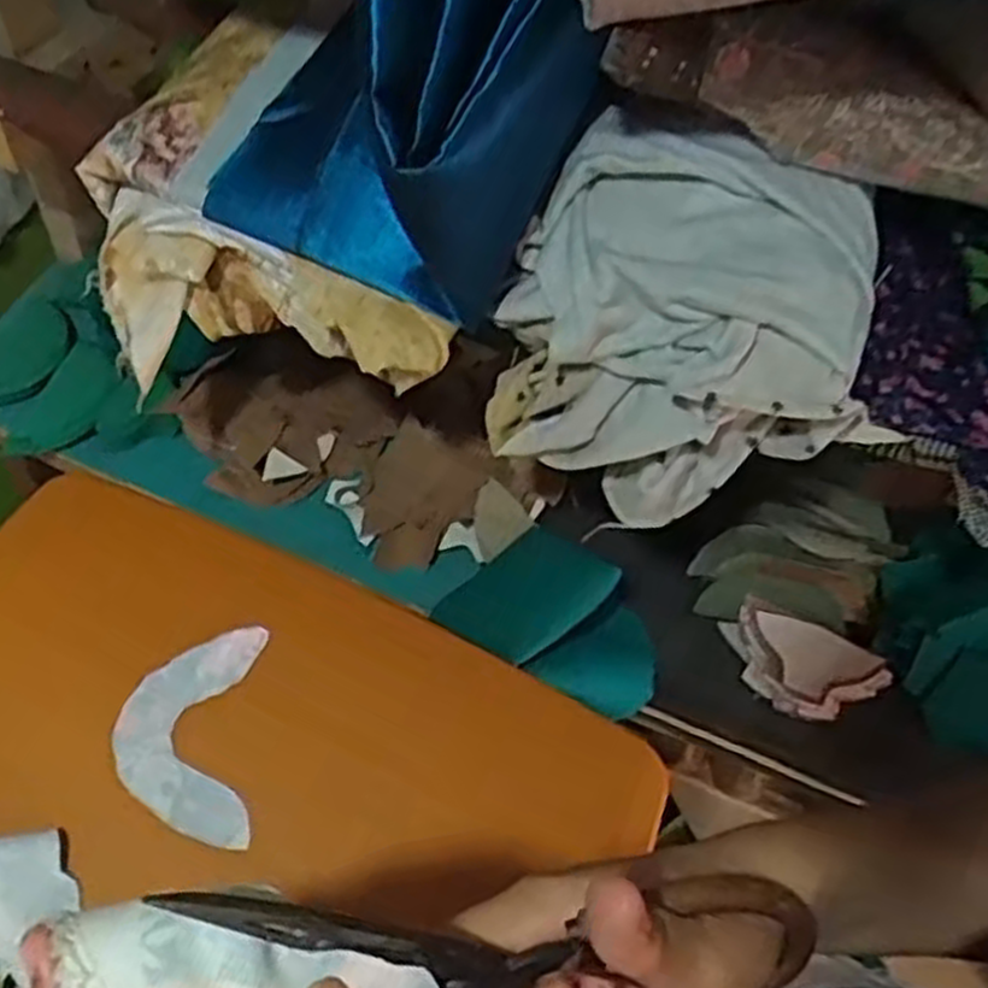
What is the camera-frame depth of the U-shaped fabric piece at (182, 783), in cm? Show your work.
Opposite edges: (242, 626), (222, 849)
Physical span parallel to the image plane ≈ 13.7 cm
Span in the image = √((242 − 222)² + (849 − 626)²) = 224 px
Focal length ≈ 960 px
Depth = focal length × physical span ÷ span in the image = 960 × 13.7 ÷ 224 = 58.7 cm
